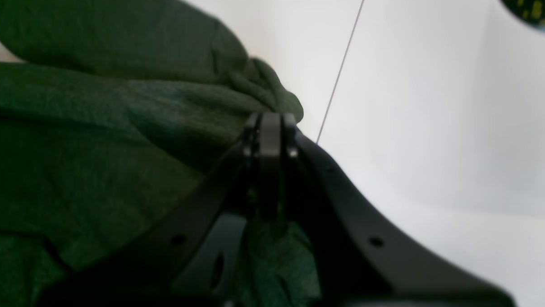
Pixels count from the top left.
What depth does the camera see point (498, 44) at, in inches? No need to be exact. 9 inches.
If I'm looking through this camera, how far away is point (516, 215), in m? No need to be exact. 0.23 meters.
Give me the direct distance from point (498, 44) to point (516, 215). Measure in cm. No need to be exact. 16 centimeters.
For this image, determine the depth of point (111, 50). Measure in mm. 182 millimeters.
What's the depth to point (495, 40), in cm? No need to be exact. 23 centimeters.
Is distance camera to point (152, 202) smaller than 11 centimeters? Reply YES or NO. NO.
